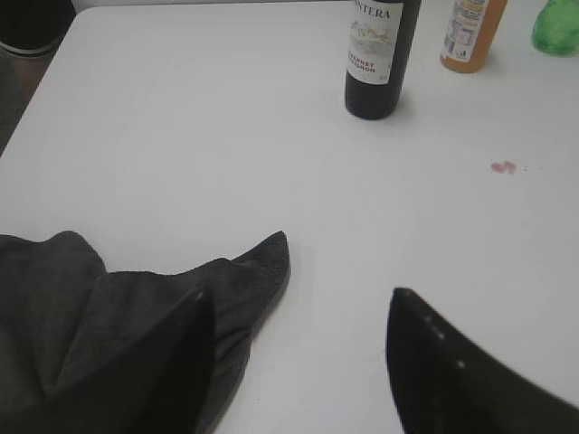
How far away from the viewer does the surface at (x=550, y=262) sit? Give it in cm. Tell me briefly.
35.2 centimeters from the camera.
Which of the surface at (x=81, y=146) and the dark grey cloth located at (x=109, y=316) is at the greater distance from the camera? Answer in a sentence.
The surface at (x=81, y=146) is the farther one.
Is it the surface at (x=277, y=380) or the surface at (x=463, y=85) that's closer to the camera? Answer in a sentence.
The surface at (x=277, y=380) sits closer.
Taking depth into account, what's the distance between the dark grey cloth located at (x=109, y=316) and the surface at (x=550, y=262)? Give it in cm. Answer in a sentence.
They're about 32.9 centimeters apart.
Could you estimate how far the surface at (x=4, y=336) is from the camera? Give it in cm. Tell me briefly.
28.9 centimeters, roughly.
